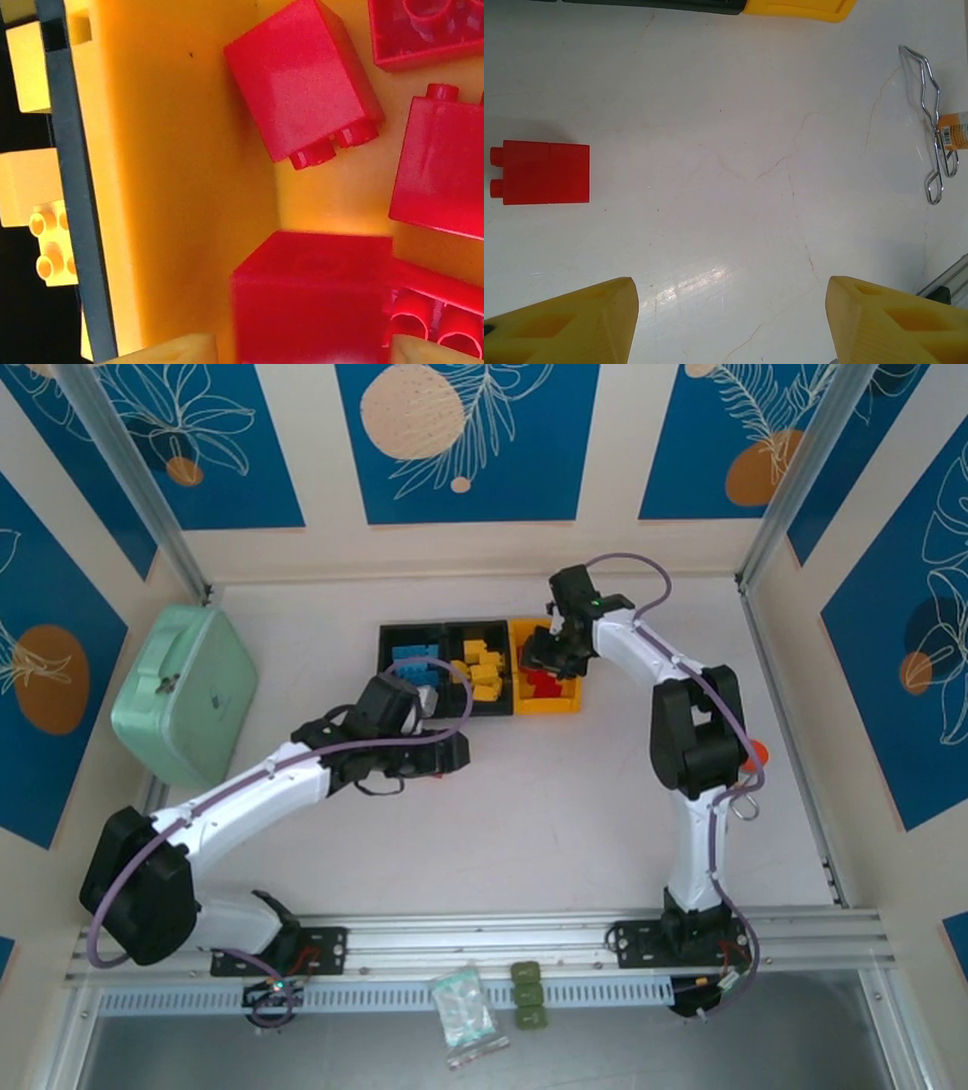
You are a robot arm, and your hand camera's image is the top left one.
From the fingertips, the distance to the blurred red lego at (309, 342) comes to 0.8 centimeters.
The three-part move needed to put the fingertips on the yellow-orange bin at (157, 160) is 3.5 centimeters to the left, 3.5 centimeters up and 2.8 centimeters forward.
